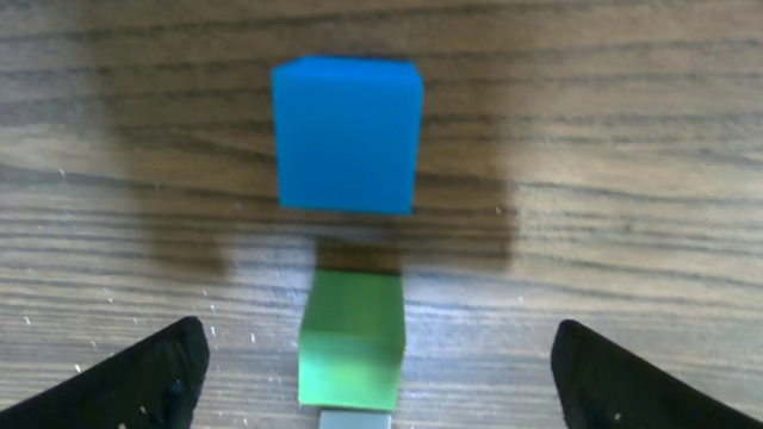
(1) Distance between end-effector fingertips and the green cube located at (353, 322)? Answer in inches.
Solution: 0.4 in
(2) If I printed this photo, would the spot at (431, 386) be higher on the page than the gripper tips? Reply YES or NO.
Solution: NO
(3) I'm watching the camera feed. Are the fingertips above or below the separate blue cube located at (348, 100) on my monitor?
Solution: below
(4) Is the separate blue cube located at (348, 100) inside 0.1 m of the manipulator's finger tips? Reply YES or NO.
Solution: YES
